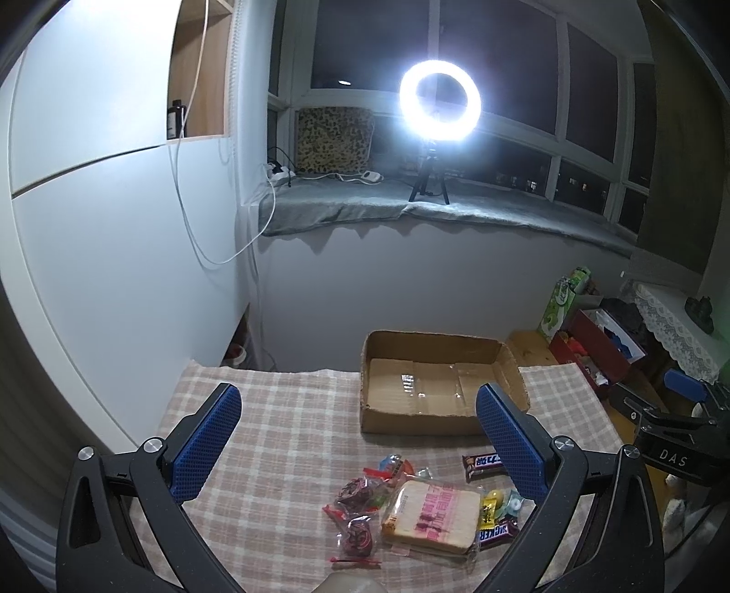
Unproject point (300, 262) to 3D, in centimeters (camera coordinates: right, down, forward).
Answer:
(-17.5, -12.2, 81.8)

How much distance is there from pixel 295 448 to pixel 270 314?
24.51 inches

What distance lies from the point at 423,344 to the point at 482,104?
4.868ft

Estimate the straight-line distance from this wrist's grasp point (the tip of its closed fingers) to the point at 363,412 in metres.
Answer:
0.247

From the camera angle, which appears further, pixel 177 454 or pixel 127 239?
pixel 127 239

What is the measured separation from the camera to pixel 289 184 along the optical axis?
35.63 inches

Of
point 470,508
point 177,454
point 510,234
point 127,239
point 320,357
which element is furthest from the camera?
point 320,357

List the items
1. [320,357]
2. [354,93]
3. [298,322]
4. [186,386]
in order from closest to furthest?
[186,386] → [298,322] → [320,357] → [354,93]

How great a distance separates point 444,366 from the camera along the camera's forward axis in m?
0.498

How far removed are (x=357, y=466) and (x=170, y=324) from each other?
1.270ft

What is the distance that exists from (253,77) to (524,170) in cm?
152.8

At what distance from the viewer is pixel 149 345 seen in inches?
13.57

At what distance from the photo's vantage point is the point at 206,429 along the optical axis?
3.04 inches

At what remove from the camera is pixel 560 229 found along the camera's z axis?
77.7 centimetres

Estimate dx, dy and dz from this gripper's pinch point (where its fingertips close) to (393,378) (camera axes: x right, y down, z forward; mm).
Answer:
(57, 94, 339)

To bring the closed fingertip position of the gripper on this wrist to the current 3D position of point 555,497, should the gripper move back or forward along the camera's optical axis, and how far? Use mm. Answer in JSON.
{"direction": "back", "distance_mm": 88}

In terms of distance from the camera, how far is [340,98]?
1.126 metres

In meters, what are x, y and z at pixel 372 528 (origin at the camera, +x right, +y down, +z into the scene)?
(0.015, 0.270, 0.257)

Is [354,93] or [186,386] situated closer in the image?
[186,386]

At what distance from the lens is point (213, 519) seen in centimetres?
23.8

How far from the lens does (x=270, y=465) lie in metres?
0.324

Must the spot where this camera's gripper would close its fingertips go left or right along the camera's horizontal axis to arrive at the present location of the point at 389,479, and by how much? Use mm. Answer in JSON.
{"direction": "right", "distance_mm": 36}

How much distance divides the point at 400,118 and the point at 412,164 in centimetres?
26.1

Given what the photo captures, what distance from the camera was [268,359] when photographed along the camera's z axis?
102.0 cm

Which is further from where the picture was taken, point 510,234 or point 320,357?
point 320,357

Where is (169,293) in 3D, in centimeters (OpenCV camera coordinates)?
(-33.2, -1.7, 40.8)

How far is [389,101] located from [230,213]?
3.417 feet
